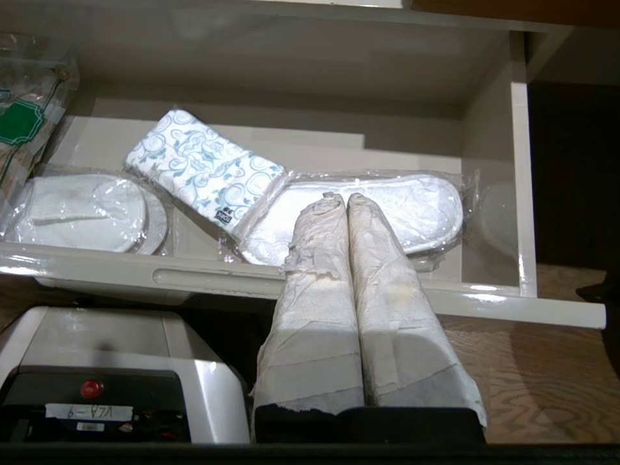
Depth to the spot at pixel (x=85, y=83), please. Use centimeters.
Roughly 57.7 cm from the viewpoint.
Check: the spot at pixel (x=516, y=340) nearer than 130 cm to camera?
yes
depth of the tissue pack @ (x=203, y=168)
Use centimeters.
About 49.5 cm.
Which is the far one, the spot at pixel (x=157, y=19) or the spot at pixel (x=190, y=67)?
Farther: the spot at pixel (x=190, y=67)
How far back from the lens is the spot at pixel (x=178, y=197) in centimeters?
49.1 cm or so.
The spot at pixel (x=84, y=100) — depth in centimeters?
About 57.4 cm.
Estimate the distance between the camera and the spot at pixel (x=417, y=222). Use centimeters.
It's about 48.4 cm away.
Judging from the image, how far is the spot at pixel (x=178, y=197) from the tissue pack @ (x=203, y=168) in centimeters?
Close to 4.5 cm.
